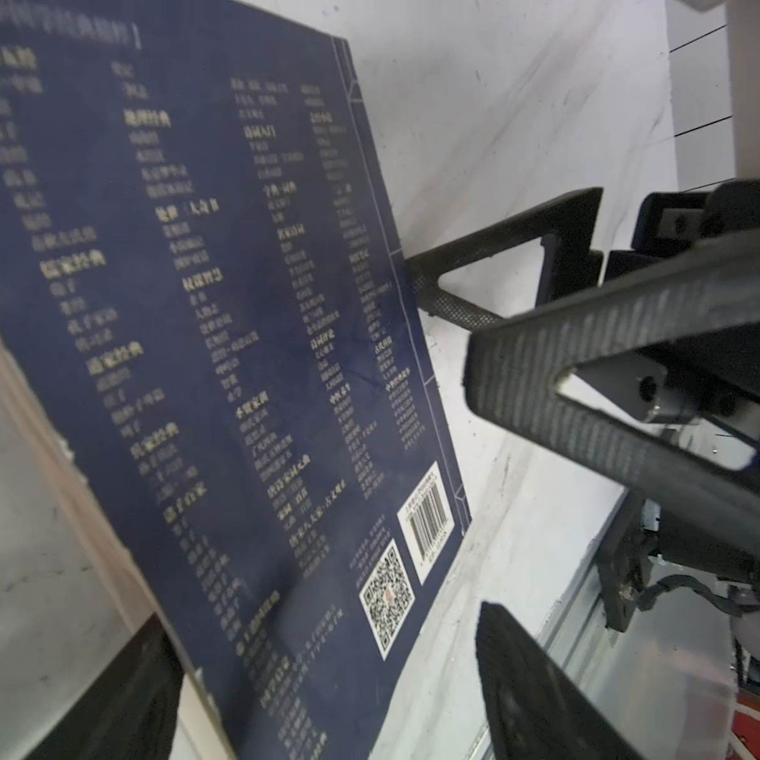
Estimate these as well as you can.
wrist image vertical delta from the gripper axis to the navy blue paperback at column 220, row 328 = up: 2.1 inches
lateral move to align with the navy blue paperback at column 220, row 328 = left: 0.9 inches
tool tip to the navy blue paperback at column 220, row 328 along axis = 1.1 inches
